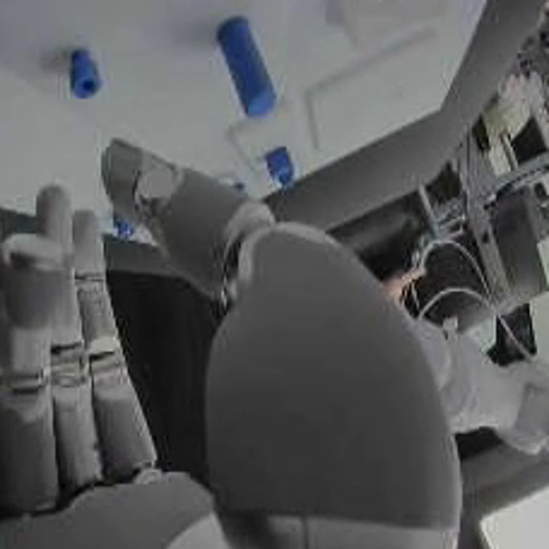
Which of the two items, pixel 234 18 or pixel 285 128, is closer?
pixel 234 18

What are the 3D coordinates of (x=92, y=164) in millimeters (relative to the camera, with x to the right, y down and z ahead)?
(-123, -64, 196)

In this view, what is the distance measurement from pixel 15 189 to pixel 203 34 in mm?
154

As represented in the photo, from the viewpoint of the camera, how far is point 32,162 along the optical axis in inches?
6.28

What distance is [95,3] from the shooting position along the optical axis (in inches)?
3.93

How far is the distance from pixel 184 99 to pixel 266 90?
2.94 inches

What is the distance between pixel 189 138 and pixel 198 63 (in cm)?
6.8

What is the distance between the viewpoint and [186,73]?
16.6 centimetres

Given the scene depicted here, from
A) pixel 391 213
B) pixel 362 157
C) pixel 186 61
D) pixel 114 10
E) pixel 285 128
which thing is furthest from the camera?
pixel 391 213

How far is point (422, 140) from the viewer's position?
46.9 centimetres

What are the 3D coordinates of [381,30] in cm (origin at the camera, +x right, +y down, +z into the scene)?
(8.1, -13.0, 20.2)

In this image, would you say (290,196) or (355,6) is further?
(290,196)

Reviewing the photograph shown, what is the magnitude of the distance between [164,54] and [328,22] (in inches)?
3.94

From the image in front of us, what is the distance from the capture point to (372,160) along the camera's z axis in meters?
0.463

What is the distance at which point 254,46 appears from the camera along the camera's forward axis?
14.0cm

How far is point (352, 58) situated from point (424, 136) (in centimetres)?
28.2

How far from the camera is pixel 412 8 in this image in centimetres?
19.1

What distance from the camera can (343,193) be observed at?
22.20 inches

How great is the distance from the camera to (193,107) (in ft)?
0.642

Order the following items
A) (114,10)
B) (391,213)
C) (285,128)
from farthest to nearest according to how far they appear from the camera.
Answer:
(391,213)
(285,128)
(114,10)

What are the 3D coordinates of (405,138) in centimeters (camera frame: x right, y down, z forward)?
(18.5, -14.4, 42.9)

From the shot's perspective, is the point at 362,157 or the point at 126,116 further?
the point at 362,157

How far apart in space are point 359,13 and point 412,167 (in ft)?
1.473
